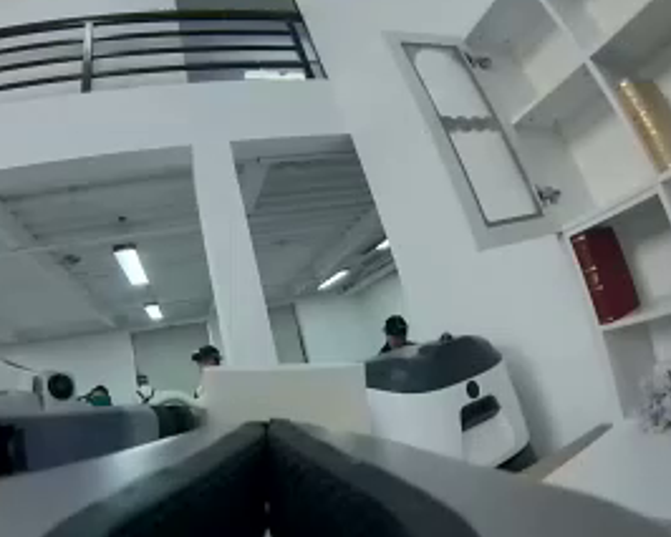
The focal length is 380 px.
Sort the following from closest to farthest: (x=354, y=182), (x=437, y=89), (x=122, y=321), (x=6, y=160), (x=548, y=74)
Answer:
(x=437, y=89) < (x=548, y=74) < (x=6, y=160) < (x=354, y=182) < (x=122, y=321)

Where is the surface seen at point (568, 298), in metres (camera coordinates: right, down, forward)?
(0.759, 0.105, 1.180)

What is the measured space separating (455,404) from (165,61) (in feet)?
8.669

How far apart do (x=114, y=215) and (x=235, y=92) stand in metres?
1.487

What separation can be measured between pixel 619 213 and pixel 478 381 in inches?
24.87

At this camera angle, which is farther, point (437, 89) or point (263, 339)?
point (263, 339)

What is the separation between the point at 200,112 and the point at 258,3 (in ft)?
8.200

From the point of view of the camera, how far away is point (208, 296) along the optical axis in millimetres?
5080

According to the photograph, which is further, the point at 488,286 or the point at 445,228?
the point at 445,228

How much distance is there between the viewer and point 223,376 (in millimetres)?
170

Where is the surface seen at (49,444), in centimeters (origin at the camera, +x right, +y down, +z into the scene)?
(-12.3, 8.1, 13.3)

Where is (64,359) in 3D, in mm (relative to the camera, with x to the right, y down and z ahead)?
(-4090, 1479, 4902)

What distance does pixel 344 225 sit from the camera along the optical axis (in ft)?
13.948

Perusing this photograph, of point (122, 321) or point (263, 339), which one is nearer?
point (263, 339)

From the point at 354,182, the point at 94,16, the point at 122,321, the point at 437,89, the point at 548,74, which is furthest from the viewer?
the point at 122,321

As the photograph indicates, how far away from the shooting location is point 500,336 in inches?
58.13

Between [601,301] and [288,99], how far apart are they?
1.931m

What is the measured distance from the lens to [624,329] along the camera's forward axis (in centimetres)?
88.6

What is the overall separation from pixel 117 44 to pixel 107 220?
1.384 meters

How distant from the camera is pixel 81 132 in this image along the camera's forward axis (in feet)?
5.321

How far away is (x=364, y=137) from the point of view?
210.8cm

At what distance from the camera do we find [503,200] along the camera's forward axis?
34.42 inches

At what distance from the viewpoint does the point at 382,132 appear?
76.49 inches
